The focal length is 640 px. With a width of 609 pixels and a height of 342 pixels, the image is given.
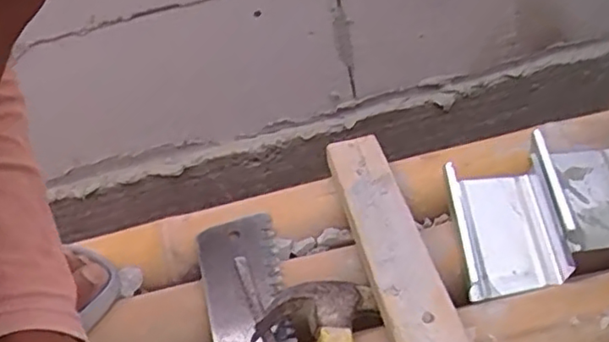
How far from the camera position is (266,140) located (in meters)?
0.827

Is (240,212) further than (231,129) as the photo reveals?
No

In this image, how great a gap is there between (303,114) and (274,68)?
7.4 cm

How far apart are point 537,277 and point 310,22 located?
1.305 feet

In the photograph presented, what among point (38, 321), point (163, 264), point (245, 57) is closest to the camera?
point (38, 321)

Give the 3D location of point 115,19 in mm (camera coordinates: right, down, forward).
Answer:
(-209, -167, 707)

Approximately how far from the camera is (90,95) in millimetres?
808

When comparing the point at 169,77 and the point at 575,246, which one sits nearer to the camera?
the point at 575,246

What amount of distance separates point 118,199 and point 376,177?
41.6cm

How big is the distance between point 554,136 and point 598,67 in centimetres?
44.2

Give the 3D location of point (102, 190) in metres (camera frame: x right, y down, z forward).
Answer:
(-0.263, 0.026, 0.831)

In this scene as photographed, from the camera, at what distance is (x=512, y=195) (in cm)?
53.0

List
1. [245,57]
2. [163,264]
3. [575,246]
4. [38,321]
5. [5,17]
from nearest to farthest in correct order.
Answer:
[5,17] → [38,321] → [575,246] → [163,264] → [245,57]

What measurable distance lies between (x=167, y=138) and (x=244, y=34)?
0.570 feet

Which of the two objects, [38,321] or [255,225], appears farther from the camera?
[255,225]

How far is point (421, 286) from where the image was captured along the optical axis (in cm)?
45.5

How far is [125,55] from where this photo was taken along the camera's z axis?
79.4cm

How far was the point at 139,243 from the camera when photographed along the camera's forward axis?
0.569 metres

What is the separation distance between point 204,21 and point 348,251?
366mm

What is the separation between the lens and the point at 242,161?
0.833 m

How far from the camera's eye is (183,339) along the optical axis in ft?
1.647

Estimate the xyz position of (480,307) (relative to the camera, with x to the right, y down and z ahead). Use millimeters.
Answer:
(139, 108, 503)

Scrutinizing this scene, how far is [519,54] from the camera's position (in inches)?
37.77
